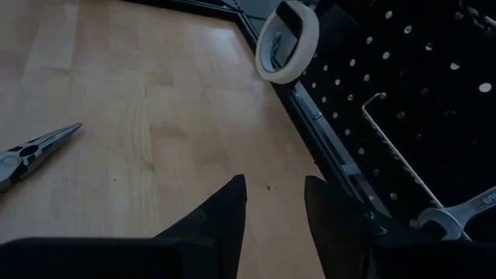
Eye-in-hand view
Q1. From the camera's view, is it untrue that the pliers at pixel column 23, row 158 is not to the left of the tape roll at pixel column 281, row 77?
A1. yes

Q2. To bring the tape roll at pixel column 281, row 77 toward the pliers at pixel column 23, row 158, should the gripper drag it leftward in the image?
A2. yes

